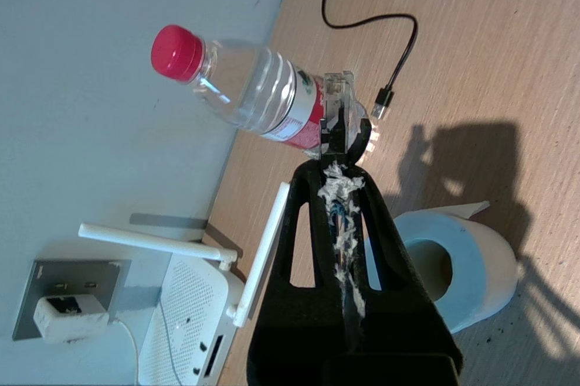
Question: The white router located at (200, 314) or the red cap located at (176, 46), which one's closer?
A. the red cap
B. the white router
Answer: A

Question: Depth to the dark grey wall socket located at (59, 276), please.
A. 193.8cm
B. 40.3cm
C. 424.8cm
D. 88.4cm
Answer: B

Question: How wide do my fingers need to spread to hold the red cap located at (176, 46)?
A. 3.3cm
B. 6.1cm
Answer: A

